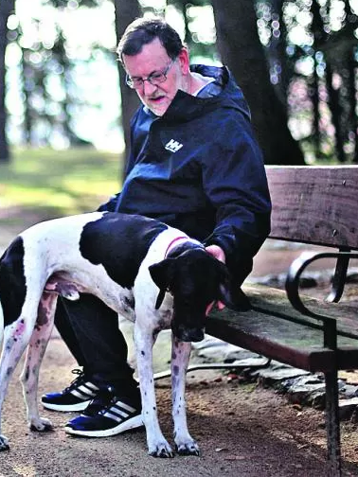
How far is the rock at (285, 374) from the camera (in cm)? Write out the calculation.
Edge pixels: (257, 377), (314, 375)
Physical span ≈ 31.5 cm
Span in the image = √((314 - 257)² + (377 - 375)²) = 57 px
Focal length ≈ 860 px
Distance from the camera = focal length × physical span / span in the image = 860 × 31.5 / 57 = 475.3 cm
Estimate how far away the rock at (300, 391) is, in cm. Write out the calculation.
Edge pixels: (281, 389), (325, 389)
Physical span ≈ 22.6 cm
Span in the image = 325 - 281 = 44 px
Distance from the camera = focal length × physical span / span in the image = 860 × 22.6 / 44 = 441.7 cm
